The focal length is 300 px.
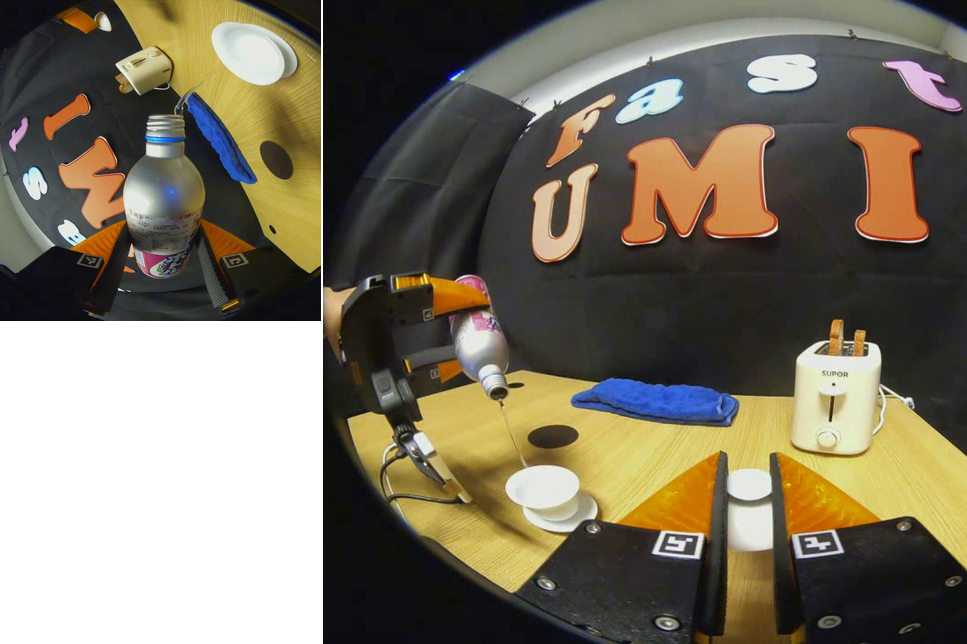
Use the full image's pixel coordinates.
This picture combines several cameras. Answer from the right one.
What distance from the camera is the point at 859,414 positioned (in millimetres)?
320

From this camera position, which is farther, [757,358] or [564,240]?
[564,240]

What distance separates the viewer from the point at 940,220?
33.0 centimetres

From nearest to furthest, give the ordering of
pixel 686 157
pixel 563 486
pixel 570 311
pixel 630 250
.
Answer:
pixel 563 486 < pixel 686 157 < pixel 630 250 < pixel 570 311

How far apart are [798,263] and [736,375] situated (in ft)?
1.054

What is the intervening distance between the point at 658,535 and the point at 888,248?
0.616m

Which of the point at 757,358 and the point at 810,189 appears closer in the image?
the point at 810,189

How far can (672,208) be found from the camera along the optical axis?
2.068 feet

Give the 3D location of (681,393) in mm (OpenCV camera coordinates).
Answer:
(86, 195, 703)

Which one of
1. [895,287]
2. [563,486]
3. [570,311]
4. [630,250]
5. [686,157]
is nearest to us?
[563,486]

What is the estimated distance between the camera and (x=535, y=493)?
256mm

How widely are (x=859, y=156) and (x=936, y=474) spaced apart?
2.193ft

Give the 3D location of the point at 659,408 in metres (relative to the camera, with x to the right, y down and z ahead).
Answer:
(0.027, 0.206, 0.618)

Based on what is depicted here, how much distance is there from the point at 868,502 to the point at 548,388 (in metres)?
0.891

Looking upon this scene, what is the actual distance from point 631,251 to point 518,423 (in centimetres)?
53.0

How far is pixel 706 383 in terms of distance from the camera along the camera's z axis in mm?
697

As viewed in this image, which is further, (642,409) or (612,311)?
(612,311)

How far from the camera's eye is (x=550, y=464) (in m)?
0.437

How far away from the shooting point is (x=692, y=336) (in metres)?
0.682

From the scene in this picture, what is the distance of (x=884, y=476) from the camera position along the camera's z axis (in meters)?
0.256

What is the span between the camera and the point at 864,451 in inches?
13.34

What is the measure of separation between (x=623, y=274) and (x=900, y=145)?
71.8 centimetres

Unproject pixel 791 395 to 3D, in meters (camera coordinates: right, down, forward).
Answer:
(0.343, 0.197, 0.625)
